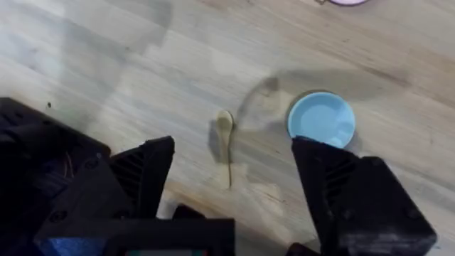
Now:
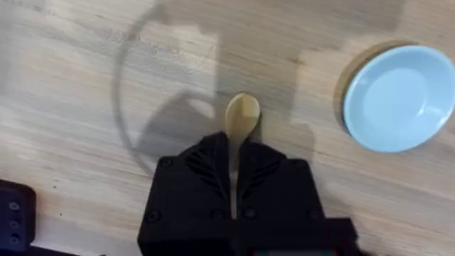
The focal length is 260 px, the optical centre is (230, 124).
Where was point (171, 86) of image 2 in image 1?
[195, 99]
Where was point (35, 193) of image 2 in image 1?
[111, 151]
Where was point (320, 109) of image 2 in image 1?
[276, 123]
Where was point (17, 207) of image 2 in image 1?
[100, 156]
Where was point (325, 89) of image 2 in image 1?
[279, 112]
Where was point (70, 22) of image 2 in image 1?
[152, 62]
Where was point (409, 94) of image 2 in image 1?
[327, 120]
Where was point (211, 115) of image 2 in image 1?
[214, 118]
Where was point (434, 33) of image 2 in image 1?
[341, 88]
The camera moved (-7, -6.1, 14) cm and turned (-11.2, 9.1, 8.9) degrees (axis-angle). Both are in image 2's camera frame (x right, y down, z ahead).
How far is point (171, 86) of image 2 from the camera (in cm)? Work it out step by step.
Match in image 1: (195, 99)
Lens distortion: small
Corrected for the turn = (195, 99) rotated by (11.2, -9.1, -8.9) degrees = (142, 54)
Parallax in y = 54 - 86 = -32 px
Pixels from centre = 54 - 124 = -70 px
Depth = (focal length * move down - pixels from centre * move ahead) / parallax = (260 * (-6.1) - (-70) * 14) / (-32) = (-1586 - (-980)) / (-32) = -606 / (-32) = 18.9 cm
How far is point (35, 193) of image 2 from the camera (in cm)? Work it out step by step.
Match in image 1: (111, 151)
Lens distortion: small
Corrected for the turn = (111, 151) rotated by (11.2, -9.1, -8.9) degrees = (60, 123)
Parallax in y = 123 - 193 = -70 px
Pixels from centre = 123 - 124 = -1 px
Depth = (focal length * move down - pixels from centre * move ahead) / parallax = (260 * (-6.1) - (-1) * 14) / (-70) = (-1586 - (-14)) / (-70) = -1572 / (-70) = 22.5 cm
